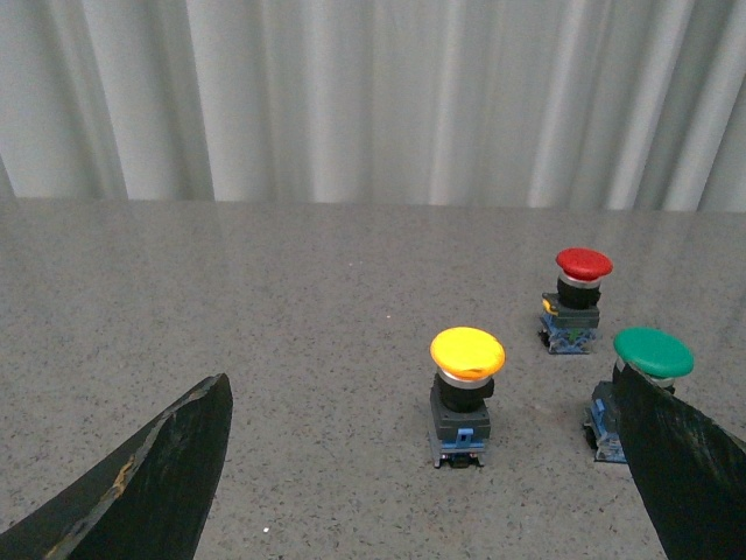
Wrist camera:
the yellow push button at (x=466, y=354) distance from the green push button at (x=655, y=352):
10.2 centimeters.
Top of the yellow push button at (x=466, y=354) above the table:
7.5 centimeters.
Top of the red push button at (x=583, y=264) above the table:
7.8 centimeters.
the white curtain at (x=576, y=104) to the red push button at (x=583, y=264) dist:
36.1 centimeters.
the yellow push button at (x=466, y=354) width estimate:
3.8 centimeters.
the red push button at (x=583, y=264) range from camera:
32.9 centimeters.
